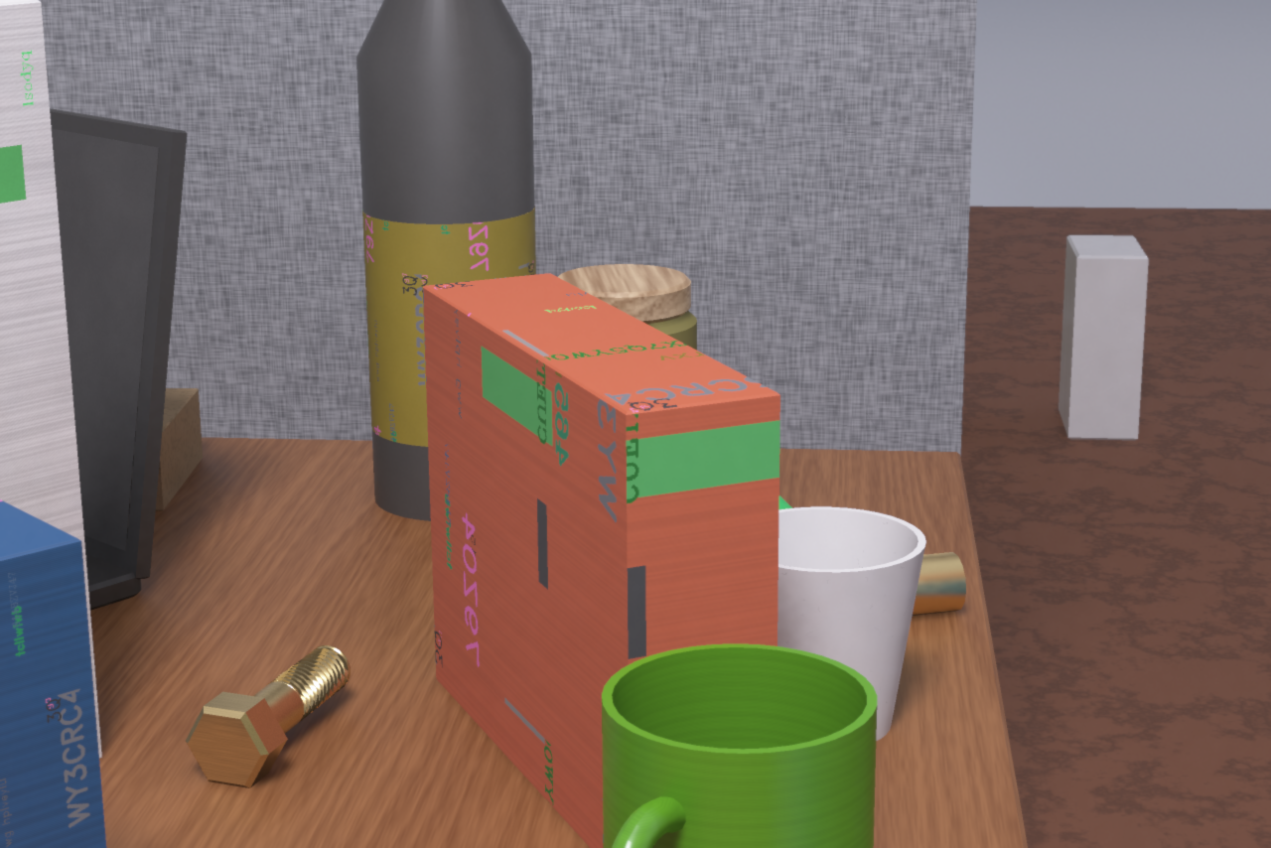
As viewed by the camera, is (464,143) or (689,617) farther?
(464,143)

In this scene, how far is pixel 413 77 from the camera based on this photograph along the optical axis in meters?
1.076

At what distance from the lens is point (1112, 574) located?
113.96 inches

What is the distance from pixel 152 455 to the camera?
3.368ft

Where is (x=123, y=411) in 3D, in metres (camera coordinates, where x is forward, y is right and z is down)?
(1.034, -0.239, -0.006)

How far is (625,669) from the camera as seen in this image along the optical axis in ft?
2.184

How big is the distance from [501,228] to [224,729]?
35.7cm

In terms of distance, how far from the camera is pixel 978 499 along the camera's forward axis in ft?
10.485

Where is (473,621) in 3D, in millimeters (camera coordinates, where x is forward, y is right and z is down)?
(881, -65, 78)

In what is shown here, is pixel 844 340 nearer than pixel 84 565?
No

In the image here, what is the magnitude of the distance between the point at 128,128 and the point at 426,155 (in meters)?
0.145

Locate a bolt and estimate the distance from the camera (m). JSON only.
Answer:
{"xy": [261, 721], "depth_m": 0.836}

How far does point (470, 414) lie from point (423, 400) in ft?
0.889

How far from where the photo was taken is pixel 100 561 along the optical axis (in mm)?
1048

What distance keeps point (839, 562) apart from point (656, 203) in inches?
20.64

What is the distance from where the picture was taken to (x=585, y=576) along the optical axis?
0.761 metres

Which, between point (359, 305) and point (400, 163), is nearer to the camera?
point (400, 163)

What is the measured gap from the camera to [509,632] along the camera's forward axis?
841 mm
